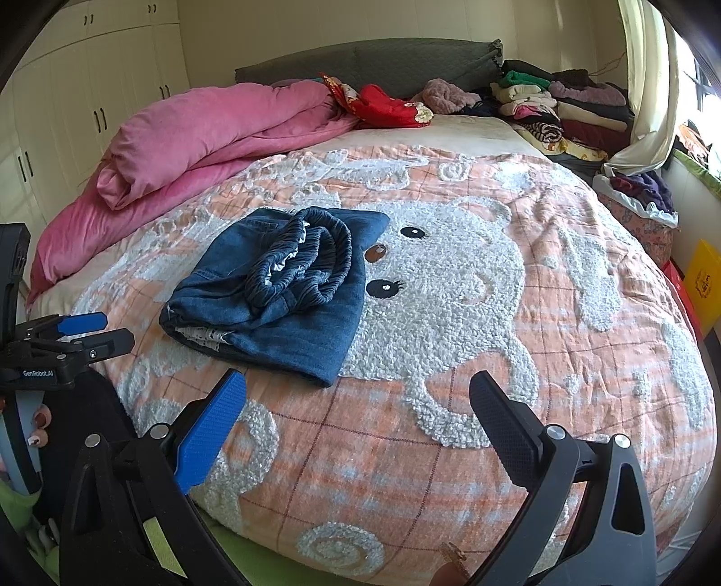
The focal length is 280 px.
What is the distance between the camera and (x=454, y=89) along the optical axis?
129.6cm

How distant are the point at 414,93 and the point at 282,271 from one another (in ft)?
6.373

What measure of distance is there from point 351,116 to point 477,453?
121.2 centimetres

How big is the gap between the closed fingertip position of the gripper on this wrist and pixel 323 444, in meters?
0.077

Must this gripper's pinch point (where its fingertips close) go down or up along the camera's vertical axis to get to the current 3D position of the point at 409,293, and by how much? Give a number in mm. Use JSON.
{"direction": "up", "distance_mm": 39}

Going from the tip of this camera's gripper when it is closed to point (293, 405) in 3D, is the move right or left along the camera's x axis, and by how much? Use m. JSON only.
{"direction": "left", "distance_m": 0.049}

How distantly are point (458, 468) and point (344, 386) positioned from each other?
0.100 m

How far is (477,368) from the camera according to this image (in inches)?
7.33

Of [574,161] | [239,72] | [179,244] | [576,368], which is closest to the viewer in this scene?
[576,368]

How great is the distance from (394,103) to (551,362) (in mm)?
1168

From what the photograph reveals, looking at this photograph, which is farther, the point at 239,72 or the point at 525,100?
the point at 239,72

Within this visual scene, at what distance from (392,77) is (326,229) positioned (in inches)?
76.48

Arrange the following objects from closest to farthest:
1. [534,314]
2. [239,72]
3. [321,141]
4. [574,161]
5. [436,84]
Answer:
[534,314] < [321,141] < [574,161] < [436,84] < [239,72]

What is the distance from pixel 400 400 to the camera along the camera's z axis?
0.179 meters

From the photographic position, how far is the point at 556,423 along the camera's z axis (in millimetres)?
142

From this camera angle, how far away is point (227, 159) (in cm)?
65.7

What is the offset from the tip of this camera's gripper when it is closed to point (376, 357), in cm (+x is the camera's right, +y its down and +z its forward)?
(1.3, 1.0, 7.7)

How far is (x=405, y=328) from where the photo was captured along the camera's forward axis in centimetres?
22.1

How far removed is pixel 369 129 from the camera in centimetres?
98.2

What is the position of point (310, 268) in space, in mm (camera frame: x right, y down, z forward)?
(-42, -25, 239)

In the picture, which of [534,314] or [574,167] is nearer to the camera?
[534,314]

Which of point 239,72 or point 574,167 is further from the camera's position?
point 239,72

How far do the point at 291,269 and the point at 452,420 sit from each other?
0.164m

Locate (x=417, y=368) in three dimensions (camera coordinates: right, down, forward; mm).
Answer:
(43, 52, 194)

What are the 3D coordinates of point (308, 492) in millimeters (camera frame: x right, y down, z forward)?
(-32, 129, 148)

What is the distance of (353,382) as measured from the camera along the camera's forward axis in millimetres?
195

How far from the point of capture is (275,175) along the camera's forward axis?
0.543m
